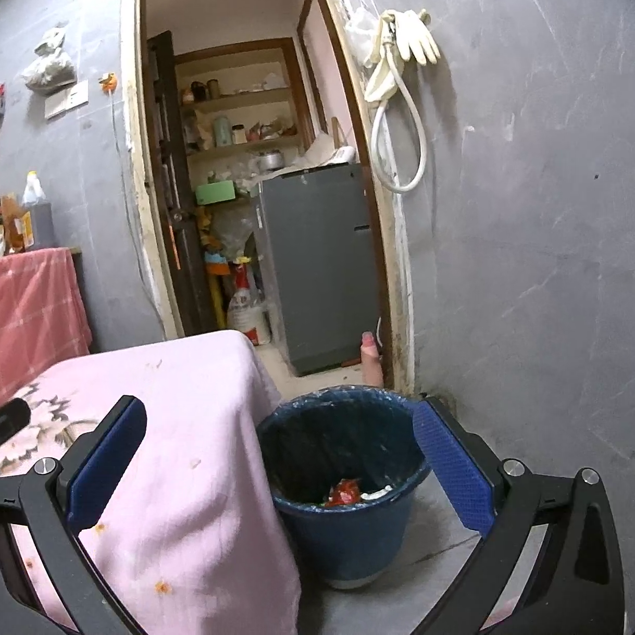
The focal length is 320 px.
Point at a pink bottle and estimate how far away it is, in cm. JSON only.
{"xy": [370, 356], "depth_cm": 111.1}
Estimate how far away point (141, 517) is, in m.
0.196
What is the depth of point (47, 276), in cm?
62.7
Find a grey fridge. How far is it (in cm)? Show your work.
Location: (314, 250)
Edge pixels: (305, 170), (328, 367)
Size in pixels = √((328 − 305)² + (367 − 170)²) = 198 px
True size ≈ 83.7 cm
Distance = focal length × true size ÷ size in pixels = 320 × 83.7 ÷ 198 = 135.3 cm
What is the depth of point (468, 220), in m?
0.680
